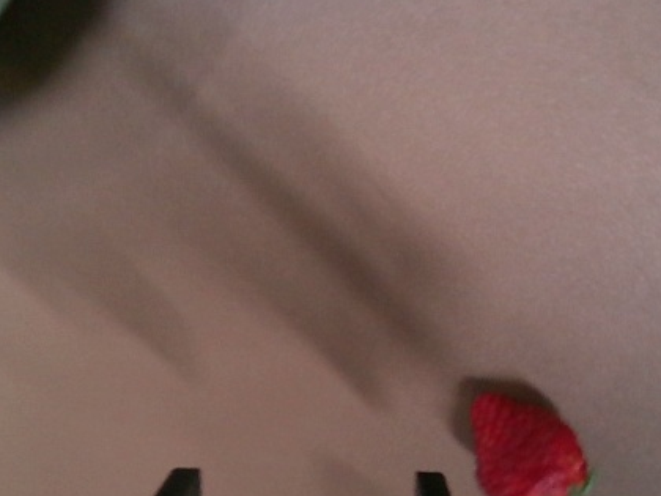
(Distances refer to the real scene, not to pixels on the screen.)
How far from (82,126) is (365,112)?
0.292 ft

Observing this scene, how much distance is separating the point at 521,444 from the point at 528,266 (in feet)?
0.163

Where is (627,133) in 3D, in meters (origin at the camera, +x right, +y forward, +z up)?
(0.076, 0.156, 0.029)

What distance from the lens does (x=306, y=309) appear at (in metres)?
0.191

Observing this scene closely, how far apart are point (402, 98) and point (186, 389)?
121 mm

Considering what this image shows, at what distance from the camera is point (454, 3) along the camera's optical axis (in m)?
0.159

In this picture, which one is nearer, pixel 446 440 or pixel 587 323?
pixel 587 323

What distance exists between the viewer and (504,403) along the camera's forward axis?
0.176 m

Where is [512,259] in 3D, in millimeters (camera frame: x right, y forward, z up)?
(52, 172, -3)

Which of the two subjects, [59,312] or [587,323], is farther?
[59,312]

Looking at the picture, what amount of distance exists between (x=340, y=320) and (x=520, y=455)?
0.215ft

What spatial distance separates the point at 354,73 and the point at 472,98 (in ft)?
0.106

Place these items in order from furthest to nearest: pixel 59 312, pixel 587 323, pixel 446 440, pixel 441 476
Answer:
pixel 59 312 → pixel 446 440 → pixel 587 323 → pixel 441 476

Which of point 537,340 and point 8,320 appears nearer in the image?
point 537,340

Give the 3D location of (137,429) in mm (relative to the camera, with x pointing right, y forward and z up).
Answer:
(-71, 220, -67)

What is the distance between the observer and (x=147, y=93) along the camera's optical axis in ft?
0.606

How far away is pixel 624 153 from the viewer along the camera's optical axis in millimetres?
158

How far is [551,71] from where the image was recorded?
157 mm

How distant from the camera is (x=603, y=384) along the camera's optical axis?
0.574 ft

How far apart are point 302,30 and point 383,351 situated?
96 mm

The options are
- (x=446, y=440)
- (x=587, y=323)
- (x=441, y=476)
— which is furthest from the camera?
(x=446, y=440)

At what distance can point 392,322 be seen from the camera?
0.609 ft

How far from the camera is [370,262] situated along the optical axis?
182 mm
